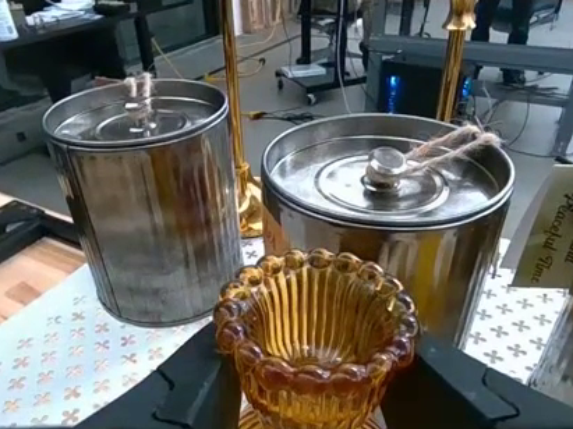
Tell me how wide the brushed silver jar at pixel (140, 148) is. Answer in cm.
About 6.7cm.
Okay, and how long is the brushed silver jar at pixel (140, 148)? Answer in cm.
About 9.9cm.
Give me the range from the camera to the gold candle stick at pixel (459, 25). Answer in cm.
About 16.9cm.
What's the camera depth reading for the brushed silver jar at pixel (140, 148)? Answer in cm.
About 15.8cm.
